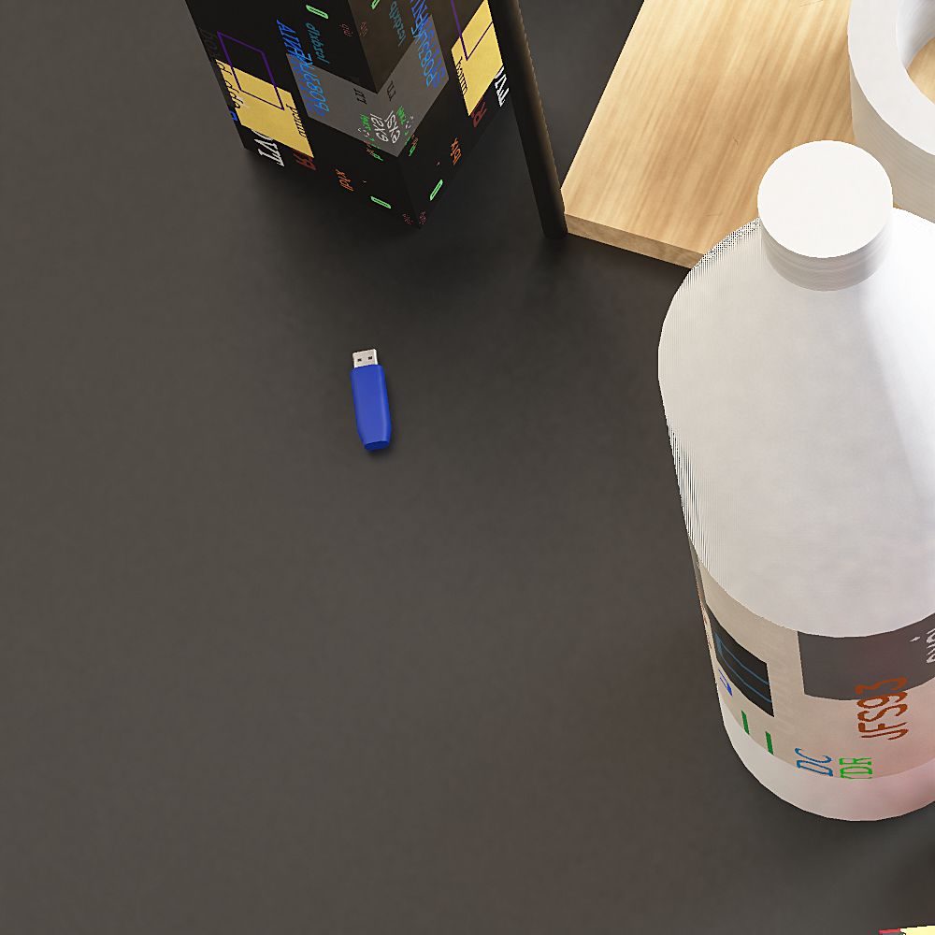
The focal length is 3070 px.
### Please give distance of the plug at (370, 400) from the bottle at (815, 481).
around 31.4 cm

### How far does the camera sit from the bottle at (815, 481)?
around 73.2 cm

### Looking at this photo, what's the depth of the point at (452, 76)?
around 102.2 cm

